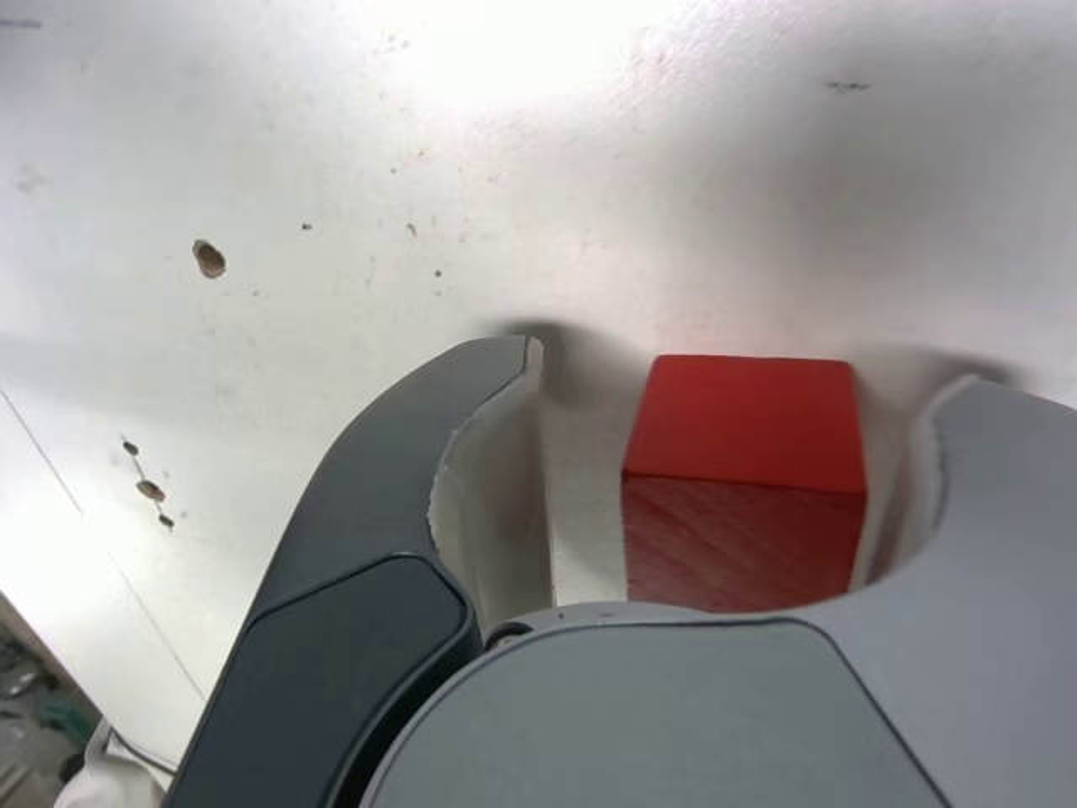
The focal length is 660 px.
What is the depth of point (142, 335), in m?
0.192
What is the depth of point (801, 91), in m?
0.107
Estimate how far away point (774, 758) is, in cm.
5.0
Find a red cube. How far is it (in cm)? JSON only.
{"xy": [742, 475], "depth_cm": 10.6}
